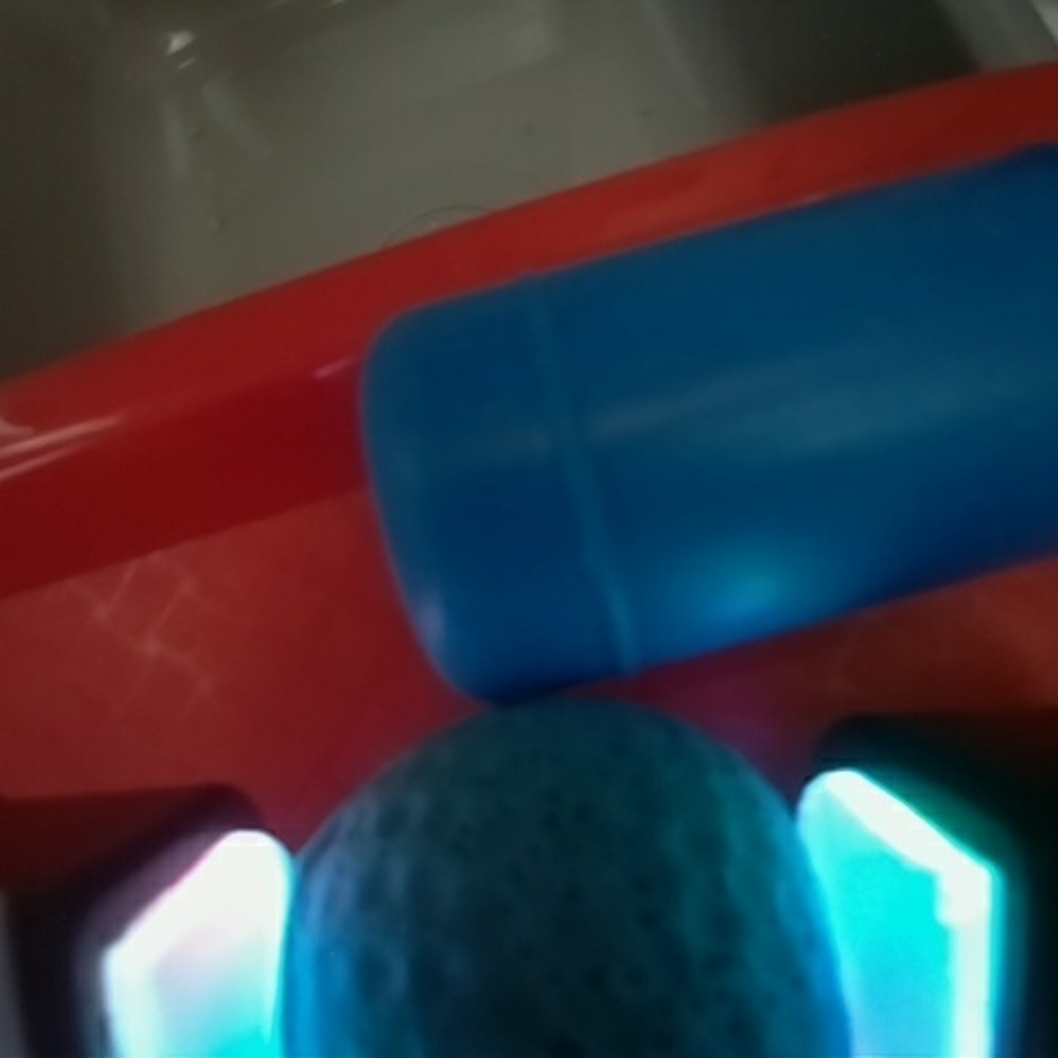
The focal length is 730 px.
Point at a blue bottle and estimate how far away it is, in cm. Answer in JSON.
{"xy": [763, 428], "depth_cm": 5.1}
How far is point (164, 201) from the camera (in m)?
0.159
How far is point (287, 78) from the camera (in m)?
0.164
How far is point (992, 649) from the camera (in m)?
0.069
